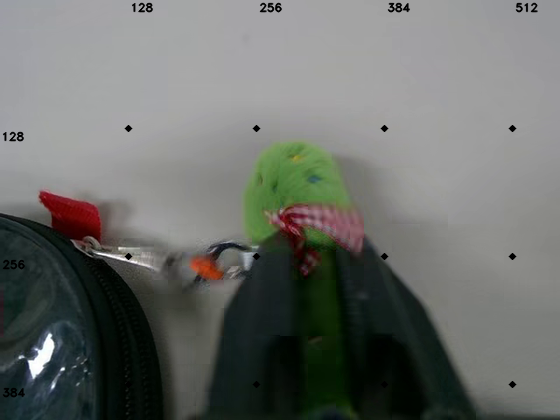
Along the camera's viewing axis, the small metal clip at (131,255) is 12 cm out.
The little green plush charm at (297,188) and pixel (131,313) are 6 cm apart.
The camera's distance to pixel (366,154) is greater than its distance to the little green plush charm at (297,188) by 2 cm.
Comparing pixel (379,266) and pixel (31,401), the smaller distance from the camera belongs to pixel (379,266).
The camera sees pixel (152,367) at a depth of 10 cm.
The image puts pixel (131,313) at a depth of 11 cm.
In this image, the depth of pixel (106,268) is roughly 11 cm.
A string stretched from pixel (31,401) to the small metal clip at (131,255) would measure 5 cm.
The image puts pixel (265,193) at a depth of 10 cm.
